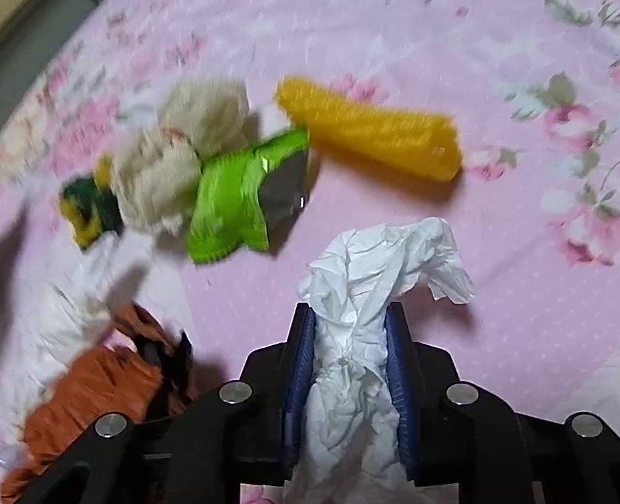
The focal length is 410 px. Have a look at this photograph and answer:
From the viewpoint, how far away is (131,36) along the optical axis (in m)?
0.324

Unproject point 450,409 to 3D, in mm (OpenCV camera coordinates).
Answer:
(27, 31, 73)

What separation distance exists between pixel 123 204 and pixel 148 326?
0.071 metres

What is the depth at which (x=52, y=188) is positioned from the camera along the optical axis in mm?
255

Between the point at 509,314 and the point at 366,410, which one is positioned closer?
the point at 366,410

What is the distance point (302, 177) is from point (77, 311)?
0.122 metres

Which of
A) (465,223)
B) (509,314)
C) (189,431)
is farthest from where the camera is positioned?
(465,223)

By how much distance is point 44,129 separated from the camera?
30.5 cm

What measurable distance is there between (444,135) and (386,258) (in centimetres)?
5.1

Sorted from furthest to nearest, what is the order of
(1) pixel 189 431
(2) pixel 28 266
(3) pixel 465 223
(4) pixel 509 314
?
1. (2) pixel 28 266
2. (3) pixel 465 223
3. (4) pixel 509 314
4. (1) pixel 189 431

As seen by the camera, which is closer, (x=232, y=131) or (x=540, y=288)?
(x=540, y=288)

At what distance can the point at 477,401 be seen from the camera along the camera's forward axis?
0.073 meters

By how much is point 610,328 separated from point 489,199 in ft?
0.239

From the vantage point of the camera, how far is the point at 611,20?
178 mm

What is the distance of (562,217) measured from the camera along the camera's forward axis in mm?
142

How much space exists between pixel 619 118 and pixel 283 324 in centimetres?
18.3

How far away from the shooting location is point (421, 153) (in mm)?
136

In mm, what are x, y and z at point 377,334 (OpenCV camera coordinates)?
(18, 22, 109)

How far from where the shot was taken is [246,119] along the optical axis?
0.220 metres

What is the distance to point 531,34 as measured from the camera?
0.190 meters

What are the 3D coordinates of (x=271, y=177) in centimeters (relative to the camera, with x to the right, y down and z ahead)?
(-1.6, -3.0, 16.4)

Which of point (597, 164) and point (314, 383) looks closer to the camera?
point (314, 383)

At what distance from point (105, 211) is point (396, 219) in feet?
0.480
